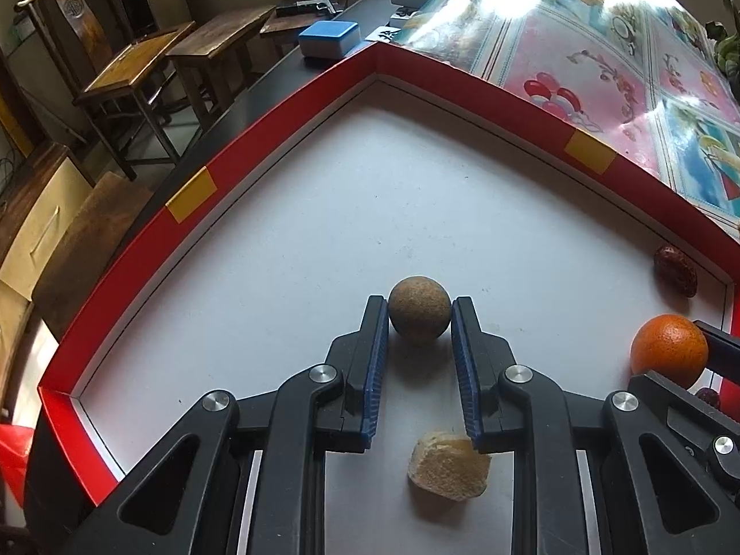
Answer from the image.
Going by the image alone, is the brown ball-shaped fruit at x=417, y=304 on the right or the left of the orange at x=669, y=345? Left
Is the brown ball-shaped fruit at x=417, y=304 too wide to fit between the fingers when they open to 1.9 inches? No
